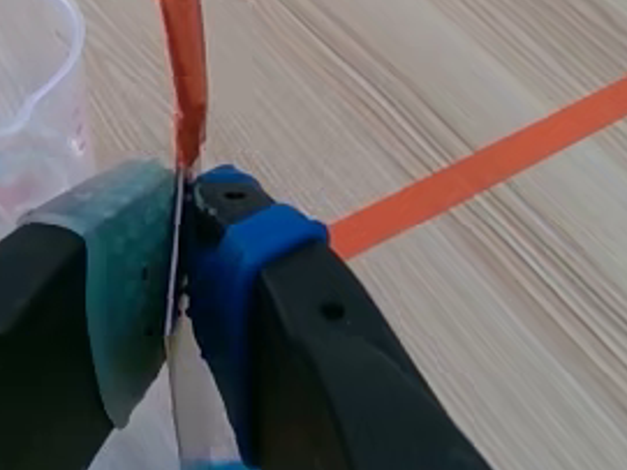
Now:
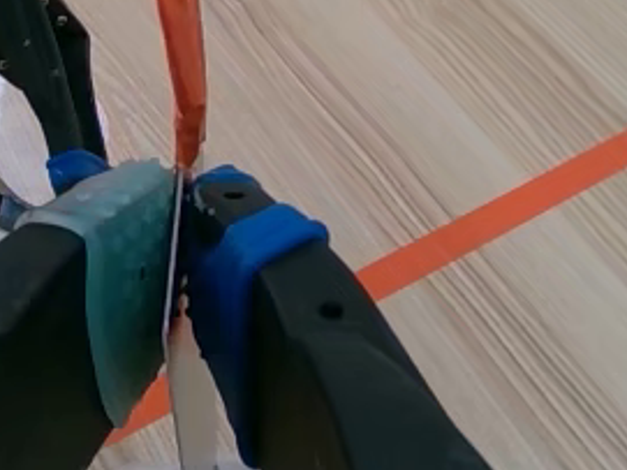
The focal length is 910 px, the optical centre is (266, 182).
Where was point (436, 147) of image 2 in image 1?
[451, 80]
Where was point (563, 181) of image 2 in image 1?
[595, 112]
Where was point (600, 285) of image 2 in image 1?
out of view
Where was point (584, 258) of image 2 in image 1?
[626, 188]
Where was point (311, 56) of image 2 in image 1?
out of view
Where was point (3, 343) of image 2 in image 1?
on the gripper
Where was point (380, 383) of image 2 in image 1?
on the gripper
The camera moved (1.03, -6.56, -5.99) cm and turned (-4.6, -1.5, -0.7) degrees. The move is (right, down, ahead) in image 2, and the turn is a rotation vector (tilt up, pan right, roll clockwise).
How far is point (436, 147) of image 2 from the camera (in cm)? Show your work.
In image 1: (451, 80)
Lens distortion: small
Without the rotation = (451, 80) rotated by (4.6, 1.5, 0.7) degrees = (480, 7)
Shift in y = 7 - 147 = -140 px
Pixels from centre = 7 - 182 = -175 px
Depth = (focal length * move down - pixels from centre * move ahead) / shift = (910 * (-6.56) - (-175) * (-5.99)) / (-140) = (-5969.6 - 1048.25) / (-140) = -7017.85 / (-140) = 50.1 cm
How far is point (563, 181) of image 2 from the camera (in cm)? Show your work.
In image 1: (595, 112)
Lens distortion: small
Without the rotation = (595, 112) rotated by (4.6, 1.5, 0.7) degrees = (627, 41)
Shift in y = 41 - 181 = -140 px
Pixels from centre = 41 - 182 = -141 px
Depth = (focal length * move down - pixels from centre * move ahead) / shift = (910 * (-6.56) - (-141) * (-5.99)) / (-140) = (-5969.6 - 844.59) / (-140) = -6814.19 / (-140) = 48.7 cm
